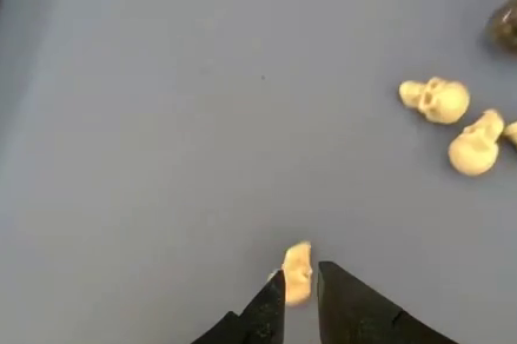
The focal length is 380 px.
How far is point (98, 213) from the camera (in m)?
0.165
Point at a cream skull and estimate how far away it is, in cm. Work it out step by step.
Position in the image: (472, 149)
Edges: (456, 169), (503, 122)
Size in pixels = √((503 - 456)² + (169 - 122)²) = 66 px
Real size ≈ 2.3 cm
Depth = focal length × real size / size in pixels = 380 × 2.3 / 66 = 13.2 cm
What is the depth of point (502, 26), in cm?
14.0
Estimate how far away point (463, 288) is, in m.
0.146
